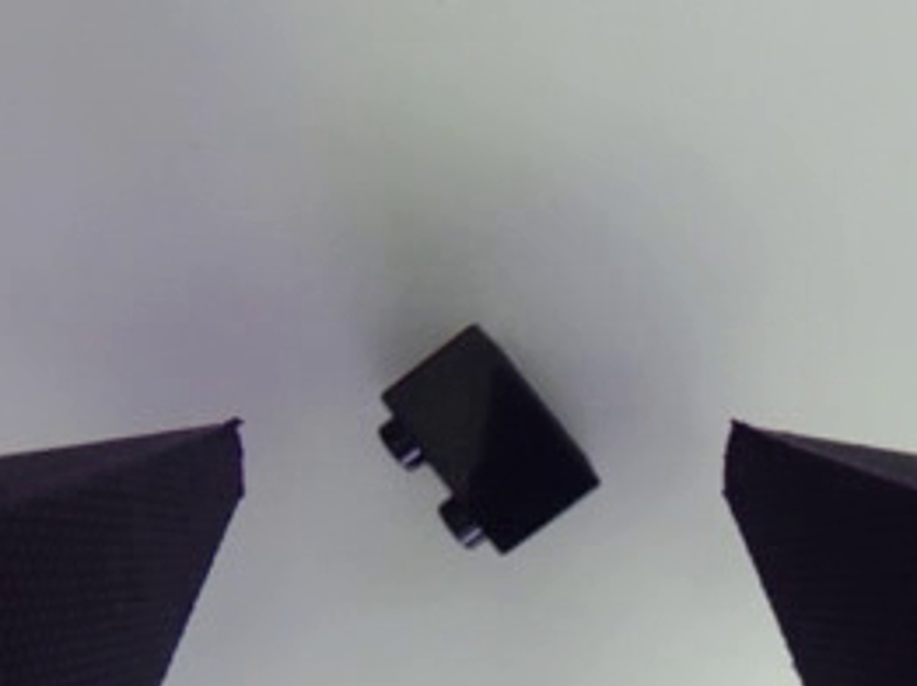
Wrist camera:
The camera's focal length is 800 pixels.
Please work out how wide the small black brick at (484,446) is.
2.0cm
How long do you think the small black brick at (484,446) is?
3.1cm
Please report the distance between the lens and the small black brick at (484,446).
11.7cm
